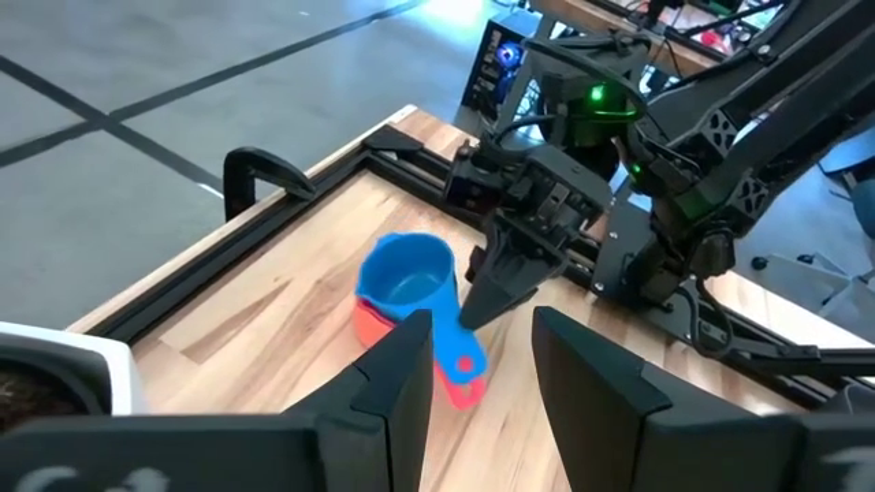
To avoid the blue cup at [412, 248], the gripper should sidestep right.
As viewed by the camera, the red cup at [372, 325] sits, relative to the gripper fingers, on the left.
